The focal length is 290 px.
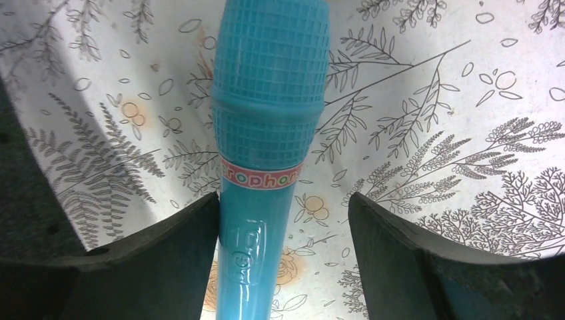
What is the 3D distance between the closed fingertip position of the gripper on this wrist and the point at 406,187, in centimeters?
6.4

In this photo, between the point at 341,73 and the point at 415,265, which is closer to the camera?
the point at 415,265

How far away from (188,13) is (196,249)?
0.10 metres

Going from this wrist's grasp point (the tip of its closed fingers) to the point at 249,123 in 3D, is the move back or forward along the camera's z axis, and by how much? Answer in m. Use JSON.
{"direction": "back", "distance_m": 0.044}

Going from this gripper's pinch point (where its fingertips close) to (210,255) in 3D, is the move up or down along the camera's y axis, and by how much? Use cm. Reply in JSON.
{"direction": "down", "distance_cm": 2.3}

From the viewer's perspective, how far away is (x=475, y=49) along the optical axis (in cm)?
12.3

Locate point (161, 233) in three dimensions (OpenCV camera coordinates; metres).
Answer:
(-0.039, 0.022, 0.091)

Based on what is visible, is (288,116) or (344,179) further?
(344,179)

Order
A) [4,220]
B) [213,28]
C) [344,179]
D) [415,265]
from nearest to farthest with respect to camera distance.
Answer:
1. [415,265]
2. [4,220]
3. [213,28]
4. [344,179]

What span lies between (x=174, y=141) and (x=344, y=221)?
0.10 metres

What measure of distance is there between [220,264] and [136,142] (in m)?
0.08

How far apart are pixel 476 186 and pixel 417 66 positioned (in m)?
0.07

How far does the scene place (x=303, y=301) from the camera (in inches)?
7.37

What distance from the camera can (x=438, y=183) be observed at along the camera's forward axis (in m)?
0.15

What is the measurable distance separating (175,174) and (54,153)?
0.237ft

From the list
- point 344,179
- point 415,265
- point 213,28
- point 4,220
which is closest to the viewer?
point 415,265

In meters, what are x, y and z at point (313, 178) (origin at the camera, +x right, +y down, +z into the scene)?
(0.015, 0.008, 0.154)

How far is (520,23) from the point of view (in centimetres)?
11.8

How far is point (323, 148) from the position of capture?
147mm

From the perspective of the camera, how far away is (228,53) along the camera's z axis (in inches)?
3.86

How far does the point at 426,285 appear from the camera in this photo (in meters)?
0.07

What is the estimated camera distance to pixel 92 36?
13.7 cm

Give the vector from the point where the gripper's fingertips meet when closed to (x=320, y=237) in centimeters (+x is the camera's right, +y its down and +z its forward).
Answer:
(2.1, 2.5, 1.8)

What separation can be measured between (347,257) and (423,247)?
0.325 ft

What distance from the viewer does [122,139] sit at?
0.16 meters

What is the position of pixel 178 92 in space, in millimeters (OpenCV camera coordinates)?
(-53, -35, 143)

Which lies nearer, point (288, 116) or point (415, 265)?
point (415, 265)
